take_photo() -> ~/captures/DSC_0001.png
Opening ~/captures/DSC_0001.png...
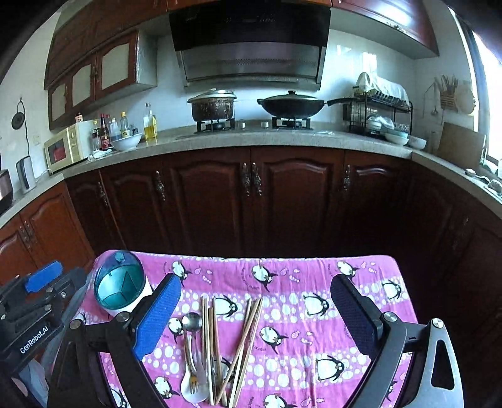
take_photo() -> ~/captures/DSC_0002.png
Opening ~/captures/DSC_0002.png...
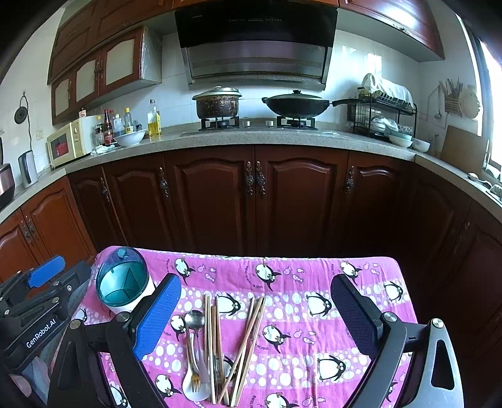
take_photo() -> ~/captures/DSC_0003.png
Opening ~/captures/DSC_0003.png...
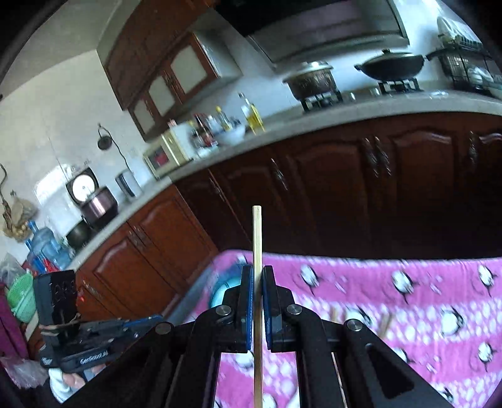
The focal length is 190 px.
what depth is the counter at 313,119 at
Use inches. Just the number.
22.7
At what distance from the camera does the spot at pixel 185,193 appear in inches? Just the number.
48.9
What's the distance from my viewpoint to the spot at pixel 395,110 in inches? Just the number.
15.8
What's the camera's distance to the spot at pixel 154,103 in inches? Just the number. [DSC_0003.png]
46.4
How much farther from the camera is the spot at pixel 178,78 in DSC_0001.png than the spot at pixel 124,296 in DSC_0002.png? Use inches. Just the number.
26.3
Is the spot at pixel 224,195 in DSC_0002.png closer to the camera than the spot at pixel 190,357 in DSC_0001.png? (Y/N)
N
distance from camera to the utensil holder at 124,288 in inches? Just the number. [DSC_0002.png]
12.5
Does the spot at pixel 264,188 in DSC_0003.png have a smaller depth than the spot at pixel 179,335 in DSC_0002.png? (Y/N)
N
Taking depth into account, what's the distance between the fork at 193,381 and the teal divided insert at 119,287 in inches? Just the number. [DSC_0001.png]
9.4
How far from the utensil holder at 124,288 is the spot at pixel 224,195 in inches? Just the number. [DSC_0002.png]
23.6
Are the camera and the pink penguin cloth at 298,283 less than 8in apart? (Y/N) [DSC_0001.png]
N
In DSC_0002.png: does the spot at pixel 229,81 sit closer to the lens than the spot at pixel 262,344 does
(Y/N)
N
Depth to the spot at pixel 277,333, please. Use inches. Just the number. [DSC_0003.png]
2.7
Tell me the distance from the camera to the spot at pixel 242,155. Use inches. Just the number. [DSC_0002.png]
29.2
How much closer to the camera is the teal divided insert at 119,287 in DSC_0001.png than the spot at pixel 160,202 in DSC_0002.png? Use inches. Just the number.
21.9
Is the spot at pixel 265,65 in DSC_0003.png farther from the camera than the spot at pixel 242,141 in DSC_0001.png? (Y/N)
Y
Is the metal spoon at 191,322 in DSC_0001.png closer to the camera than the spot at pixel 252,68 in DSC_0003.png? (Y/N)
Y
